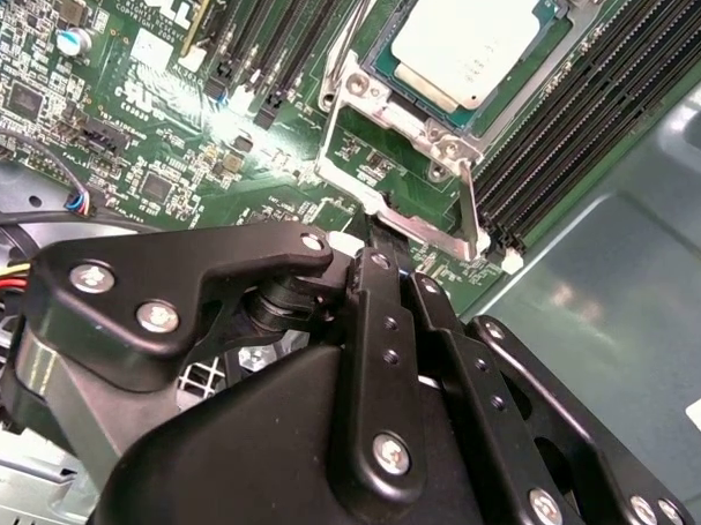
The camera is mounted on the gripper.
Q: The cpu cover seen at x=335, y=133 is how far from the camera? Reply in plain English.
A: Relative to the camera, the cpu cover seen at x=335, y=133 sits at a depth of 7.5 inches.
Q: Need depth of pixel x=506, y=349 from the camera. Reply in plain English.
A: In this image, the depth of pixel x=506, y=349 is roughly 4.6 inches.
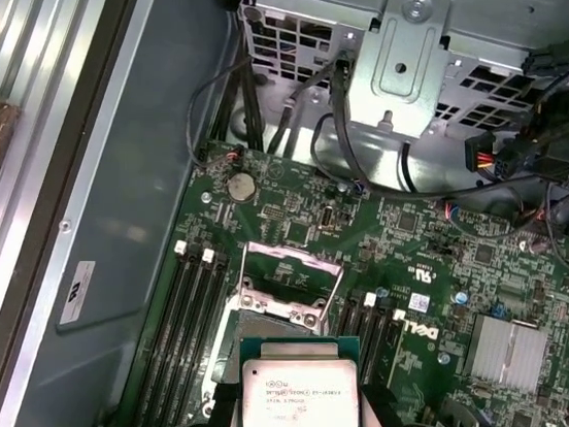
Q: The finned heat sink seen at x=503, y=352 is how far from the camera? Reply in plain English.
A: Relative to the camera, the finned heat sink seen at x=503, y=352 sits at a depth of 10.8 inches.
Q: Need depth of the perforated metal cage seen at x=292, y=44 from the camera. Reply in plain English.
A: In this image, the depth of the perforated metal cage seen at x=292, y=44 is roughly 10.6 inches.
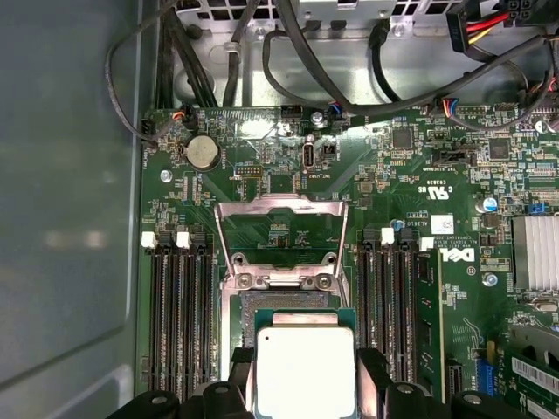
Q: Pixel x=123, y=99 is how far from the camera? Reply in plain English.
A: Relative to the camera, pixel x=123, y=99 sits at a depth of 7.9 inches.
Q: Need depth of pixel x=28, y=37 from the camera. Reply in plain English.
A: In this image, the depth of pixel x=28, y=37 is roughly 4.9 inches.
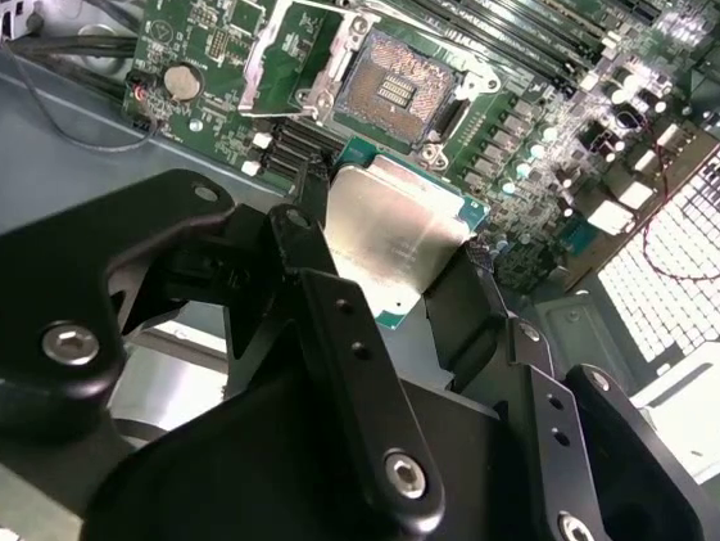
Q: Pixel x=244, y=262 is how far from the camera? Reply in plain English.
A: Relative to the camera, pixel x=244, y=262 sits at a depth of 4.1 inches.
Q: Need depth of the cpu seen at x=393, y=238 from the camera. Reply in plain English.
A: In this image, the depth of the cpu seen at x=393, y=238 is roughly 5.9 inches.
